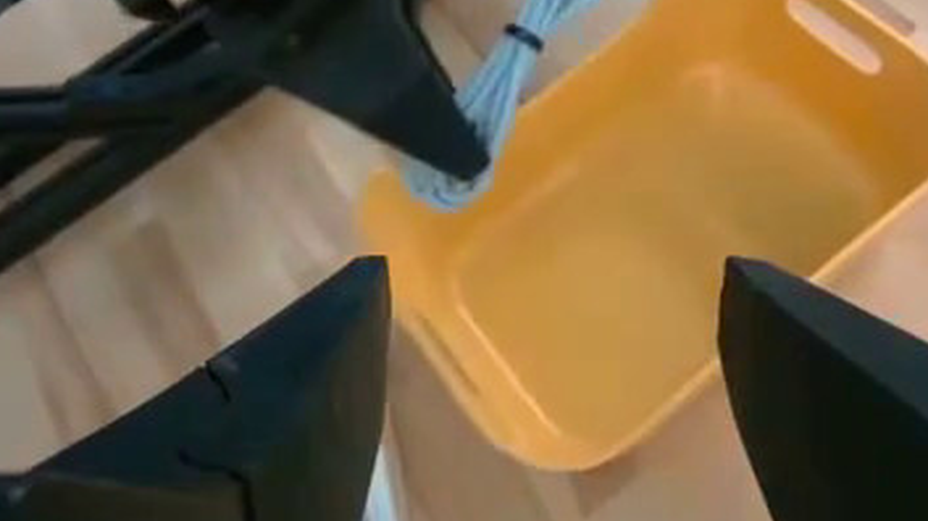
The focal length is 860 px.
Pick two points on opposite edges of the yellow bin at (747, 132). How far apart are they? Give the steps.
Physical span ≈ 21.2 cm
Edge pixels: (434, 367), (873, 18)
Span in the image = √((873 - 434)² + (367 - 18)²) = 561 px
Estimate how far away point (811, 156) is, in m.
0.38
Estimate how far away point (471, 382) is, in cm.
32.9
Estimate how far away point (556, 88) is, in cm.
37.7
